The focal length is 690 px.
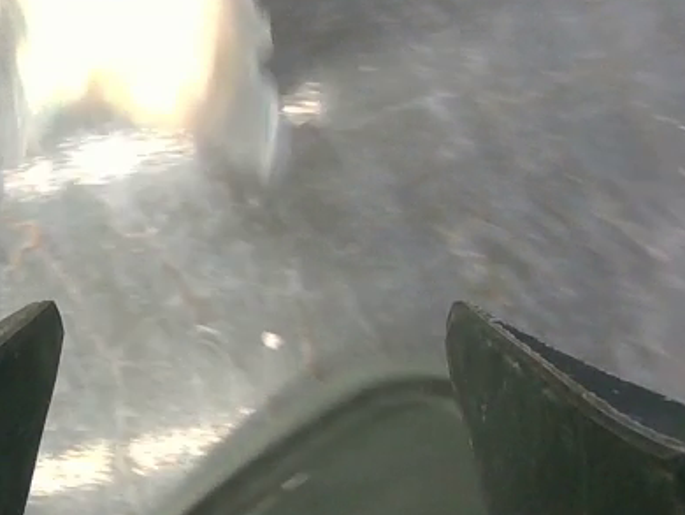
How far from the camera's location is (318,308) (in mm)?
323

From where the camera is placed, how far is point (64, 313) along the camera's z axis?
32.6cm

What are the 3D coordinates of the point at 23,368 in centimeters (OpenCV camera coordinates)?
(-5.9, 2.1, 12.2)

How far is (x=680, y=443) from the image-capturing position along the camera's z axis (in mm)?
81

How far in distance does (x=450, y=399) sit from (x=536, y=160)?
115 mm

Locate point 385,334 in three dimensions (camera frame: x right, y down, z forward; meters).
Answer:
(0.019, 0.035, 0.321)

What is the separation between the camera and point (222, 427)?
321 millimetres

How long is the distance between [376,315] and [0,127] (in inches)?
8.34

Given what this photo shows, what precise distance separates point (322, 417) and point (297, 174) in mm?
112

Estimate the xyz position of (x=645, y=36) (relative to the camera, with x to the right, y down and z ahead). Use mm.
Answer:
(136, -101, 324)

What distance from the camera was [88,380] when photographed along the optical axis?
12.78 inches

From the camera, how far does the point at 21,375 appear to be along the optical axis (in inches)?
4.78

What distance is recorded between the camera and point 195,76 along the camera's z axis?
19.0 centimetres

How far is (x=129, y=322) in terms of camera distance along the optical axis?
0.325 meters

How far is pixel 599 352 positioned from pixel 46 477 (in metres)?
0.264

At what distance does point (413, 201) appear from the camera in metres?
0.324

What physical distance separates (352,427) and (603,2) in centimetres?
22.6

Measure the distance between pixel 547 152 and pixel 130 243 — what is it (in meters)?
0.200
